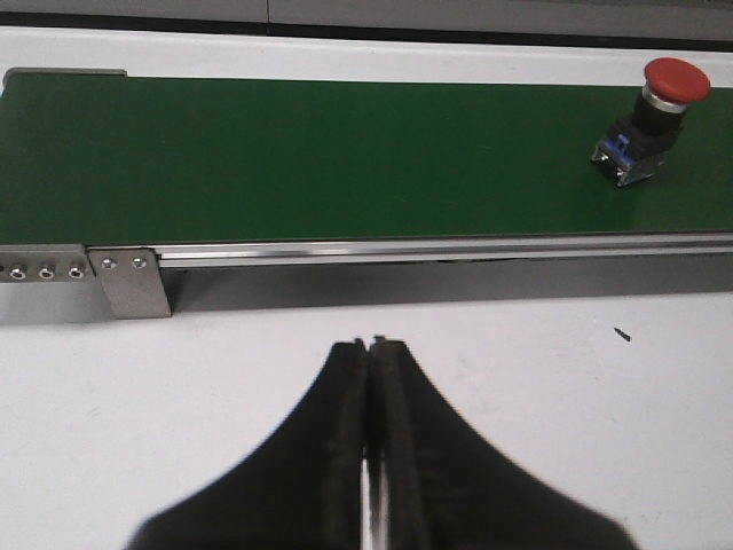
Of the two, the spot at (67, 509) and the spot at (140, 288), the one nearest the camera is the spot at (67, 509).
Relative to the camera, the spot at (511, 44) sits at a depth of 23.8 inches.
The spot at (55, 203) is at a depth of 12.5 inches.
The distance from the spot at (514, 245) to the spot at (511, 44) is 13.7 inches.
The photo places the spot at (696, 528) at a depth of 12.3 inches.
